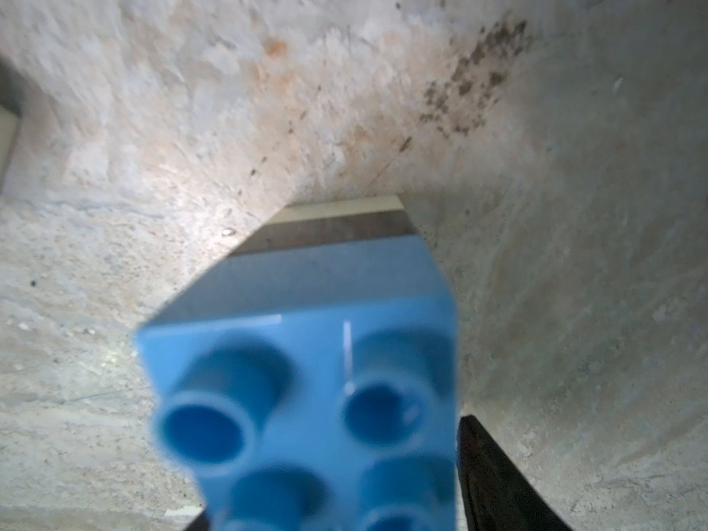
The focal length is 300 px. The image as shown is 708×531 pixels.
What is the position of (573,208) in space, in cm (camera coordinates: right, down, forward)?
(6.2, -1.5, 8.1)

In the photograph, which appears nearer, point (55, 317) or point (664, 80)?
point (664, 80)

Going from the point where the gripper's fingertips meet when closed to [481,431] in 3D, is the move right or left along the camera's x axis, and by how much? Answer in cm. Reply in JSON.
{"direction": "right", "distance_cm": 3.1}

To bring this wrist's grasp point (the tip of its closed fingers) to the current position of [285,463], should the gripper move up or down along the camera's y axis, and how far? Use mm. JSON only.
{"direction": "up", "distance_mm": 22}

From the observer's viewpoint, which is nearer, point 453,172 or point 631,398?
point 453,172

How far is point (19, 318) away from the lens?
0.316 feet

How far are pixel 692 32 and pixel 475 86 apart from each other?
0.052 meters

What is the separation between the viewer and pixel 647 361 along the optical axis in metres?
0.097

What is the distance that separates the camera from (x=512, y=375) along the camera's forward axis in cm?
10.1

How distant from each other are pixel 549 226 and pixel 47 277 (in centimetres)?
14.6

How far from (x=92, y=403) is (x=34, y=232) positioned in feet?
0.184

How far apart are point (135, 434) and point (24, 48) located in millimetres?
111

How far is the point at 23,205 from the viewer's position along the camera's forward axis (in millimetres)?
84

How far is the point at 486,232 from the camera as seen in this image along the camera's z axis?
84mm

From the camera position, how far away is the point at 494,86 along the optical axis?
2.81 inches

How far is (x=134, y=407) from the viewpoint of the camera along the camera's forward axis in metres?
0.108

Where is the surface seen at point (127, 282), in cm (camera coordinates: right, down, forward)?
(-6.6, 0.5, 9.2)

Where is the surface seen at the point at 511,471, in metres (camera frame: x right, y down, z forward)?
(0.038, 0.046, 0.070)

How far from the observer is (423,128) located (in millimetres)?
75

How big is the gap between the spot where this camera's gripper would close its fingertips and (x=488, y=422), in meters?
0.046

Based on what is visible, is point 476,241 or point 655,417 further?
point 655,417

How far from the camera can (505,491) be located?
0.214ft

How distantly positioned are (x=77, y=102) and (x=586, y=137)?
0.419 ft

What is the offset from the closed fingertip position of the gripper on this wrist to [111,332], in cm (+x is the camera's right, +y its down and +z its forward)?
(-8.1, -3.0, 0.2)

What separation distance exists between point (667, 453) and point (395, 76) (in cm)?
16.5
